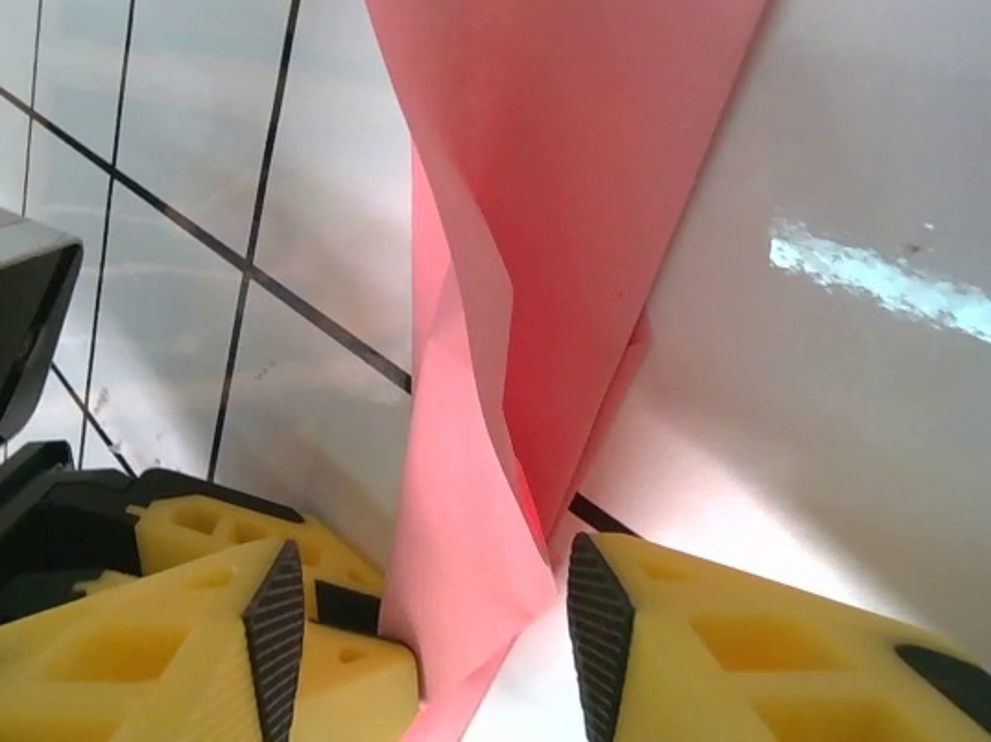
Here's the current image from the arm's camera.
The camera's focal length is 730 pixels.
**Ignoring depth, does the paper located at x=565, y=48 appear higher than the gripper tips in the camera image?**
Yes

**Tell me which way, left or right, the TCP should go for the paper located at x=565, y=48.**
Right

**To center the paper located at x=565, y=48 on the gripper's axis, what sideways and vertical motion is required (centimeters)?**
Right 2.2 cm, up 5.7 cm

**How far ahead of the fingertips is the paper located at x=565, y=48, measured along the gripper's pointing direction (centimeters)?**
6.0 cm

